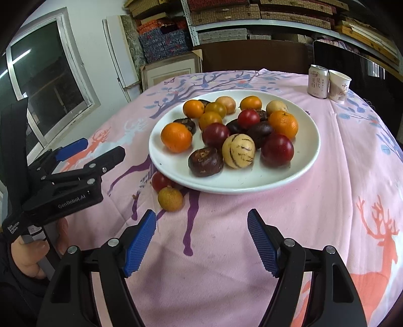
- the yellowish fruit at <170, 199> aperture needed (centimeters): 3
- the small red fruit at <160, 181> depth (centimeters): 18
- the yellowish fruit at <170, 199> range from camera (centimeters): 16
